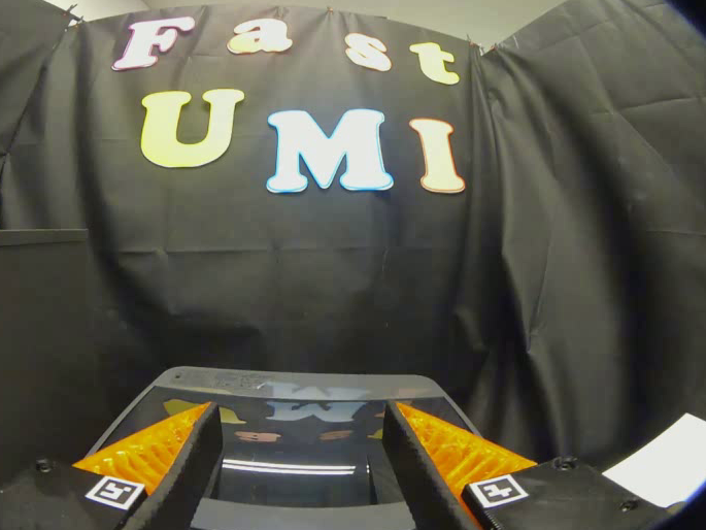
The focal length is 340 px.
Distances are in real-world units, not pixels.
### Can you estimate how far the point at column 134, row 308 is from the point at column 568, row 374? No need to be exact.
1161 mm

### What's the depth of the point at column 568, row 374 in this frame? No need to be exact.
685 mm

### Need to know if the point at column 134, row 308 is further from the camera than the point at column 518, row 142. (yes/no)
no

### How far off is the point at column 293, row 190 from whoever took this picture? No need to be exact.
879 mm

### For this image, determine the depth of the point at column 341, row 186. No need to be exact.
902 mm

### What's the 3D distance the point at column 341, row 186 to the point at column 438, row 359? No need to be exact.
665 mm

